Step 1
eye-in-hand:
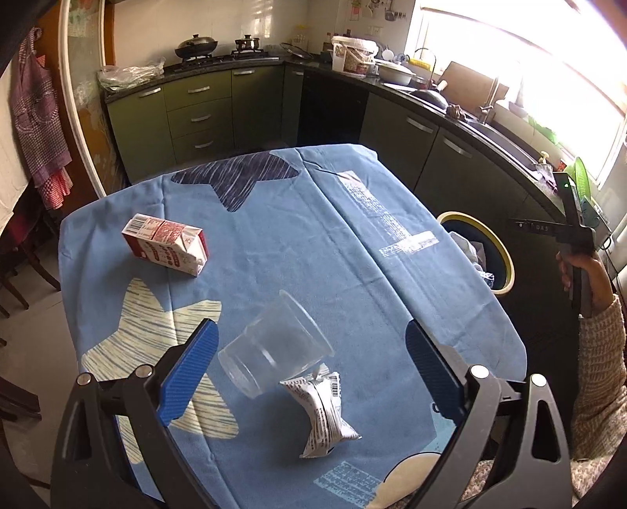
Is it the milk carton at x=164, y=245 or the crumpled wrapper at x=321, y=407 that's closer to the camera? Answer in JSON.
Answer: {"result": "crumpled wrapper"}
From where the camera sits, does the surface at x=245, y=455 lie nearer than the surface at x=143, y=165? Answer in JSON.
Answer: {"result": true}
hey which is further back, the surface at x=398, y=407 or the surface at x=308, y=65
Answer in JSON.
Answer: {"result": "surface at x=308, y=65"}
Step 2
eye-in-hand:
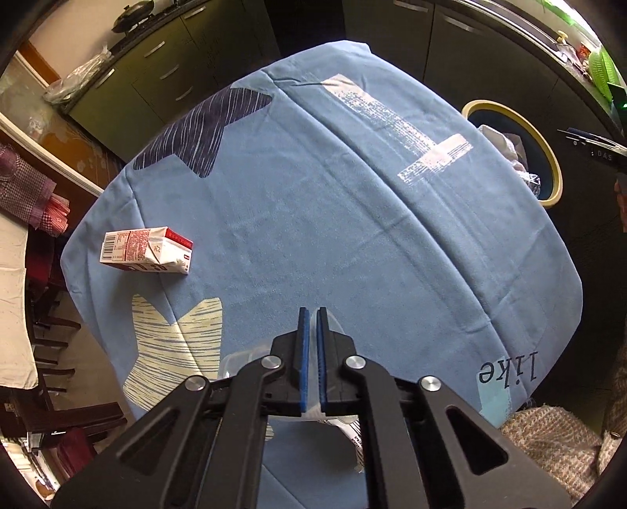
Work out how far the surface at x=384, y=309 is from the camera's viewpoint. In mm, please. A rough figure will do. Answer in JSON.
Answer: {"result_mm": 198}
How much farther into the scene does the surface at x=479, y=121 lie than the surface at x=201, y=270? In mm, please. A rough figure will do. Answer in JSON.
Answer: {"result_mm": 84}
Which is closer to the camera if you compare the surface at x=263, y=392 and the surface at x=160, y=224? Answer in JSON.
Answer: {"result": "surface at x=263, y=392"}
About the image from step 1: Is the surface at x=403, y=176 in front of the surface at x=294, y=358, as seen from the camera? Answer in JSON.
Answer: {"result": false}
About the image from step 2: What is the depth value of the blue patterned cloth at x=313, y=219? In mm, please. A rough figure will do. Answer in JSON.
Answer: {"result_mm": 229}
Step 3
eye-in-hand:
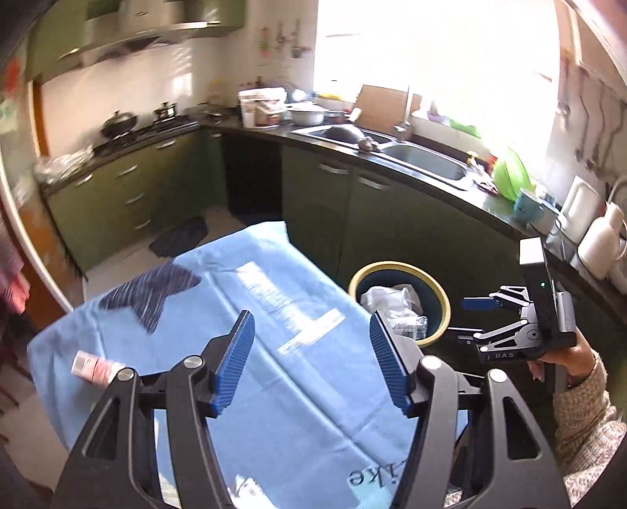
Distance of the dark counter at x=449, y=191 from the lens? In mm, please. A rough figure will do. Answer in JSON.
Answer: {"result_mm": 621}
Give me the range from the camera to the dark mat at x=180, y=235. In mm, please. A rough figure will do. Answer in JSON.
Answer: {"result_mm": 1677}
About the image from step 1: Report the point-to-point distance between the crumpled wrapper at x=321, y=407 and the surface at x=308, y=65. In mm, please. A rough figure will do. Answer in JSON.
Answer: {"result_mm": 1622}
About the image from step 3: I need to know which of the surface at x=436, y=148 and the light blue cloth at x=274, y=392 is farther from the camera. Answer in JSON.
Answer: {"result": "surface at x=436, y=148"}
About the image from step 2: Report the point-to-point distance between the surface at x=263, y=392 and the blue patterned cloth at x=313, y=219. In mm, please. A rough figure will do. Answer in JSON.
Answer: {"result_mm": 184}
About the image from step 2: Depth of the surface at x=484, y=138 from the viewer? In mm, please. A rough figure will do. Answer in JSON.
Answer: {"result_mm": 224}
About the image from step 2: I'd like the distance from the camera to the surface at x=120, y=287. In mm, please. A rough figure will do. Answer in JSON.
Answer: {"result_mm": 251}
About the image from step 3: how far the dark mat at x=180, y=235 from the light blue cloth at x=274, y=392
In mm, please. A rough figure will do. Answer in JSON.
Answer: {"result_mm": 1730}
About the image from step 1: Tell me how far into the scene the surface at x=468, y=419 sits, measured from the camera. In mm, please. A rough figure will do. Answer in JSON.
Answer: {"result_mm": 44}
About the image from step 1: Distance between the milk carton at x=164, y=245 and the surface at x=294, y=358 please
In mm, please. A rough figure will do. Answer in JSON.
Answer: {"result_mm": 190}
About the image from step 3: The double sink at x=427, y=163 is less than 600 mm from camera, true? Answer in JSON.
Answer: {"result": false}
